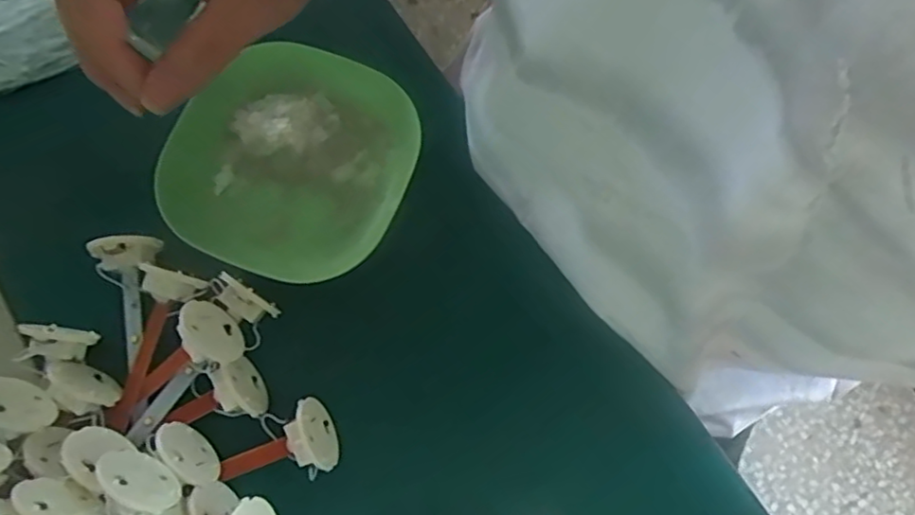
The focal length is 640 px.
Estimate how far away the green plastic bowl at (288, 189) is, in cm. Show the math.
Edge pixels: (181, 112), (397, 209)
True span ≈ 14.4 cm
Span in pixels = √((397 - 181)² + (209 - 112)²) = 237 px
Depth = focal length × true span / span in pixels = 640 × 14.4 / 237 = 38.9 cm
